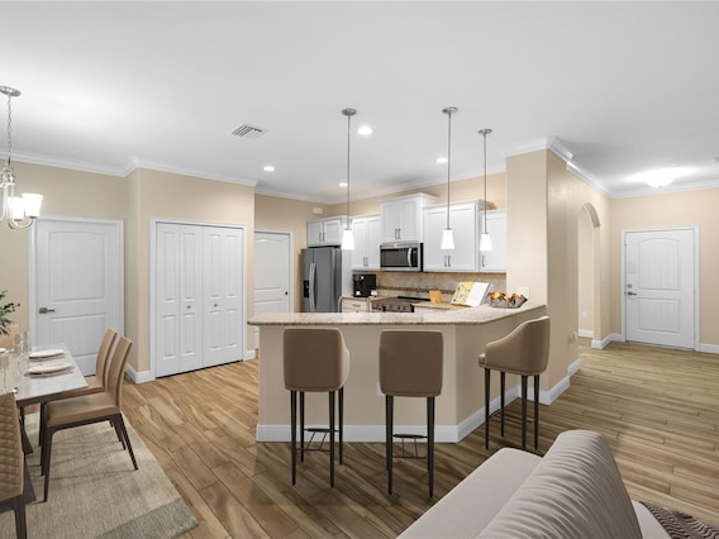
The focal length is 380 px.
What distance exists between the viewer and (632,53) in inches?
89.2

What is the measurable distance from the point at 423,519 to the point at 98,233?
5.11 metres

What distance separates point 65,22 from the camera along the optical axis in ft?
6.47

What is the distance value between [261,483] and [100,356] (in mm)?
1868

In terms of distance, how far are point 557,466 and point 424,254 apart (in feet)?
14.0

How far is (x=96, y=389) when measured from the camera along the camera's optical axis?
9.63ft

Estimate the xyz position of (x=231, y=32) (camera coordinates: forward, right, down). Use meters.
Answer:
(2.06, -0.71, -1.30)

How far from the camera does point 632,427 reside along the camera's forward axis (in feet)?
10.9

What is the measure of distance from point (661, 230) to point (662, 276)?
29.5 inches

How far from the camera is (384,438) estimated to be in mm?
3030

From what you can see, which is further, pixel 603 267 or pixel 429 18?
pixel 603 267

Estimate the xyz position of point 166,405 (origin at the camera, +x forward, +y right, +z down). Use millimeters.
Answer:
(3807, -1960, 1381)

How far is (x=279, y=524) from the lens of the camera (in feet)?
6.77

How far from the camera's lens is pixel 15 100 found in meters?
2.90

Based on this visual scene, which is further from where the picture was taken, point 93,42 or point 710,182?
point 710,182

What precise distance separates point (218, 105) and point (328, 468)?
2883 millimetres

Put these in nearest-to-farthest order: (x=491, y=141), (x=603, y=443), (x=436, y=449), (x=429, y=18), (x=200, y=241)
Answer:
1. (x=603, y=443)
2. (x=429, y=18)
3. (x=436, y=449)
4. (x=491, y=141)
5. (x=200, y=241)

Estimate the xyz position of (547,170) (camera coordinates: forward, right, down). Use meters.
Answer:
(3.76, 1.87, -0.99)

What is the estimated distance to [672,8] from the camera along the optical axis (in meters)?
1.87

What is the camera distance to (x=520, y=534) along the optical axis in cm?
82

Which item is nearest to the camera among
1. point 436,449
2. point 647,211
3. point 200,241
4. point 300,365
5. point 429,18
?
point 429,18

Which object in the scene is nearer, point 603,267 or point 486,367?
point 486,367

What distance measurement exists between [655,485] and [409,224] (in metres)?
3.84
